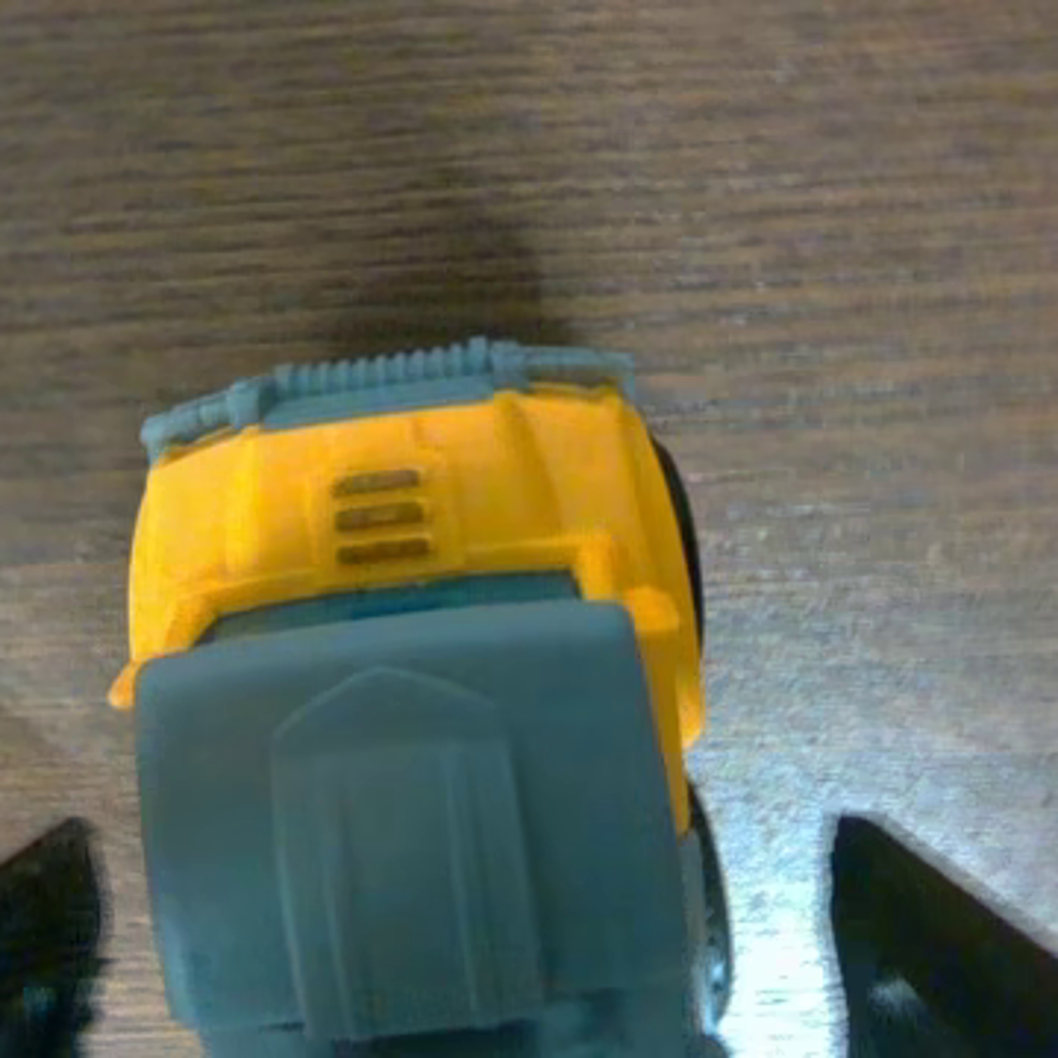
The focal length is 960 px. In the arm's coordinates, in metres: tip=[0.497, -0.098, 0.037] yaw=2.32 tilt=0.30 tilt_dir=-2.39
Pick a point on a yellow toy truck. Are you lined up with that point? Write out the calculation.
Yellow toy truck: at (409, 680)
Going straight down, the gripper lands at: (436, 876)
Error right in the image ≈ -0.001 m
Error up in the image ≈ 0.027 m
Image right, in the arm's axes = (cos(yaw), sin(yaw)) = (cos(2.32), sin(2.32)) = (-0.681, 0.732)
Image up, in the arm's axes = (-sin(yaw), cos(yaw)) = (-0.732, -0.681)
Move = error right × image right + error up × image up = -0.001 × (-0.681, 0.732) + 0.027 × (-0.732, -0.681) = (-0.019, -0.019) m
New position = tip + move = (0.497, -0.098) + (-0.019, -0.019) = (0.478, -0.117) m
Distance to move = √((-0.019)² + (-0.019)²) = 0.027 m
Lined up (within 0.02 m)? 0.027 ≥ 0.02, so no
